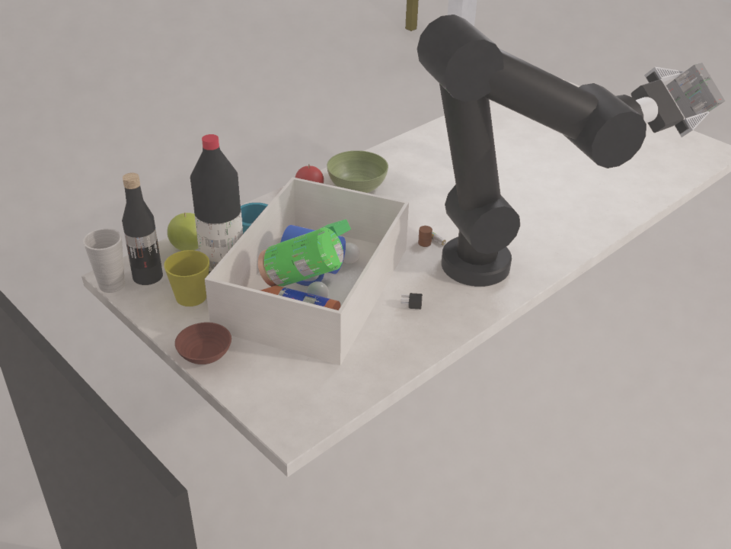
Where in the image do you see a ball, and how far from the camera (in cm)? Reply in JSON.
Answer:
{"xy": [318, 289], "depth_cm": 159.8}

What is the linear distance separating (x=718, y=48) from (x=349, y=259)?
385.7 centimetres

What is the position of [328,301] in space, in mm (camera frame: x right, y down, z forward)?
(-67, 49, 1528)

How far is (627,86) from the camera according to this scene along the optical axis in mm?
4306

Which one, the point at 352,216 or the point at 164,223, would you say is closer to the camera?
the point at 352,216

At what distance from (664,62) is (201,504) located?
359.2 cm

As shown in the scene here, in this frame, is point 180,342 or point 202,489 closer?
point 180,342

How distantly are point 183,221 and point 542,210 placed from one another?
2.635ft

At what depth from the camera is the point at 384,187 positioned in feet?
6.481

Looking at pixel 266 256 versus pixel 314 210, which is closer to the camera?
pixel 266 256

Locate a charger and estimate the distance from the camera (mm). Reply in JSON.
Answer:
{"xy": [413, 300], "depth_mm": 1604}

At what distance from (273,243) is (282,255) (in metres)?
0.219

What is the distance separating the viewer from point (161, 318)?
158.5 centimetres

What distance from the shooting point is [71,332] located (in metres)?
2.716

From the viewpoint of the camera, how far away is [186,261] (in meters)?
1.628

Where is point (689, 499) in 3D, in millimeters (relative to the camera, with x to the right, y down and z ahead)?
(867, 602, 2237)

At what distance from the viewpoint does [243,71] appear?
4358 millimetres

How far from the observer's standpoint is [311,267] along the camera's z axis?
1509 millimetres

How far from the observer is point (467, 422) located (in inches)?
96.07
